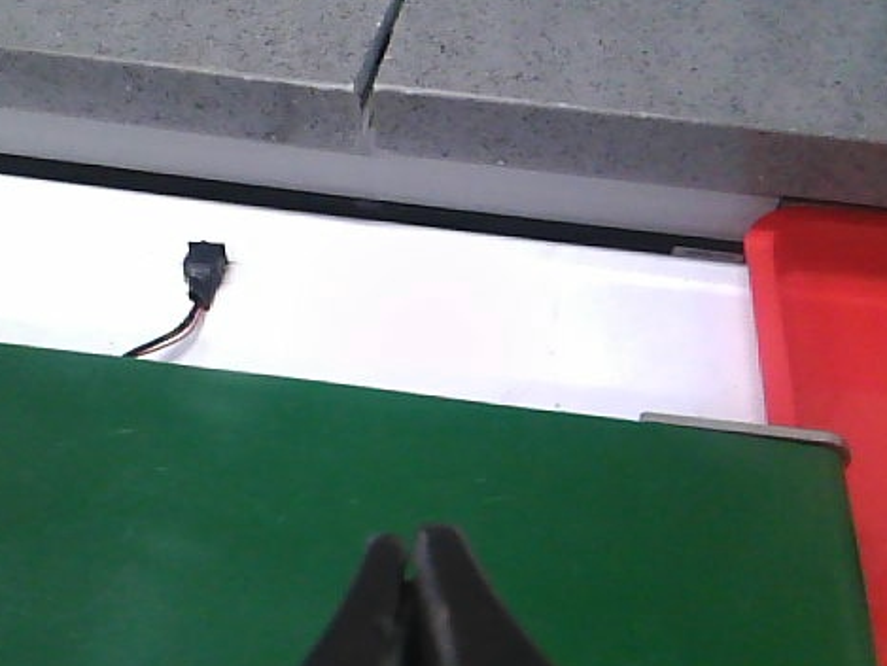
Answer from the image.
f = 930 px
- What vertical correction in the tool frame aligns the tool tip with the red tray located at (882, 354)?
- 0.098 m down.
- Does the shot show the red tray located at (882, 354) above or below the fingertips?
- Above.
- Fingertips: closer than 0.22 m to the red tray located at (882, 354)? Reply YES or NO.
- NO.
